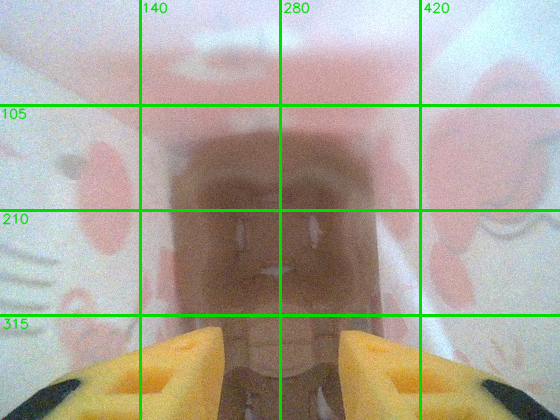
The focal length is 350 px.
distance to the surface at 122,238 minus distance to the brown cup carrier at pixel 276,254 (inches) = -4.1
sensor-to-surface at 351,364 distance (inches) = 3.1
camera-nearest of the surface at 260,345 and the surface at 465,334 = surface at 465,334
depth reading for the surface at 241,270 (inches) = 8.8
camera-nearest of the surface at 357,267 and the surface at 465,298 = surface at 465,298
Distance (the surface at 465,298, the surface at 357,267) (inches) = 3.1
